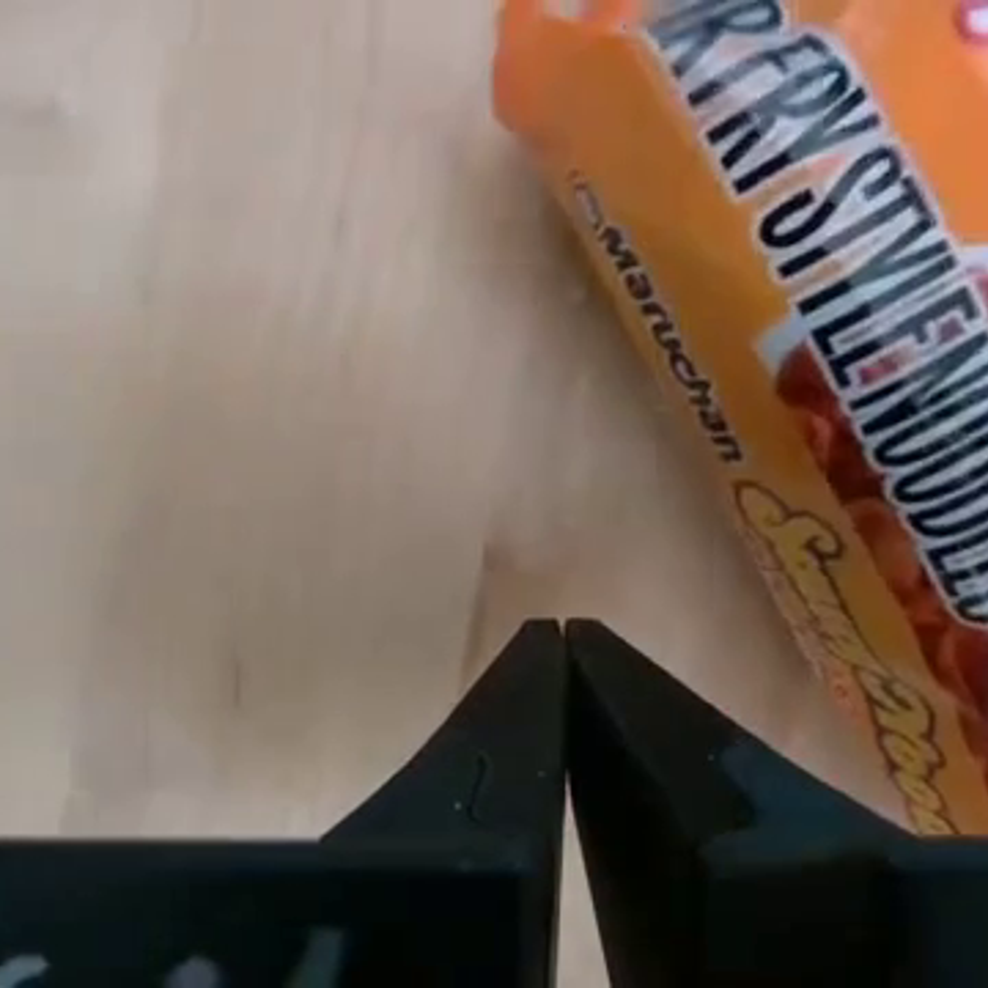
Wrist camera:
Need the left-right offset of the crinkly orange-red plastic ramen packet wrt the fingertips.
A) right by 1.5 inches
B) left by 1.5 inches

A

